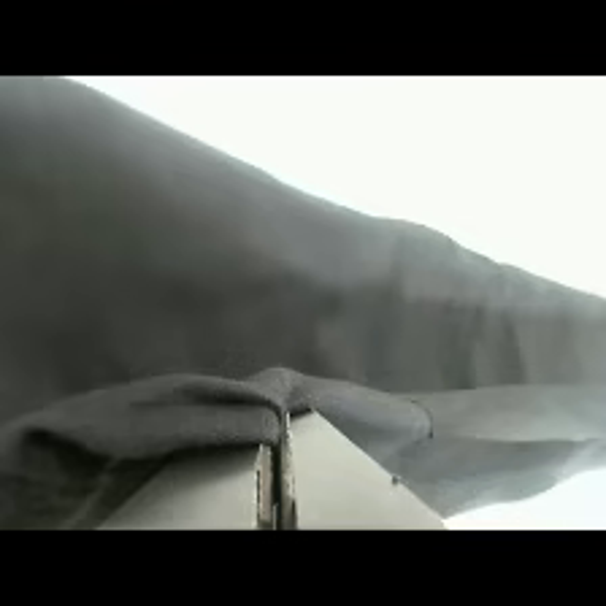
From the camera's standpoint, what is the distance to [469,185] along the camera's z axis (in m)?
0.38

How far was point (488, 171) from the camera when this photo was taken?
0.39 m

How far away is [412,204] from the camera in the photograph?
34.1 centimetres

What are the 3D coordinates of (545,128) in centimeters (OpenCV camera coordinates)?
(17.5, -12.3, 43.3)

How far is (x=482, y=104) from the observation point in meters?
0.38

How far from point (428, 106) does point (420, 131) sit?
0.56 inches

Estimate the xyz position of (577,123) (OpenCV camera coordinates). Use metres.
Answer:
(0.211, -0.137, 0.465)

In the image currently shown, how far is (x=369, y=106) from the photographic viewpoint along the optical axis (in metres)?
0.30

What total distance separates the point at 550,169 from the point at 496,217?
0.252ft

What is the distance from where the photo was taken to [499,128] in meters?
0.39

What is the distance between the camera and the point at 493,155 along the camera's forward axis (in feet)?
1.28

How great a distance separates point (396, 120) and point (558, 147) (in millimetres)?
189

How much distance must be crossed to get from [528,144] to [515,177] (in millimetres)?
25

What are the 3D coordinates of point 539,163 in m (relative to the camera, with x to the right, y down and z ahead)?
(0.172, -0.101, 0.435)

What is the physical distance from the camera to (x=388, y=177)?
1.061ft

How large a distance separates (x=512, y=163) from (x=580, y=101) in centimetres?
10.3

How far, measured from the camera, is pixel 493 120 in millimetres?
386
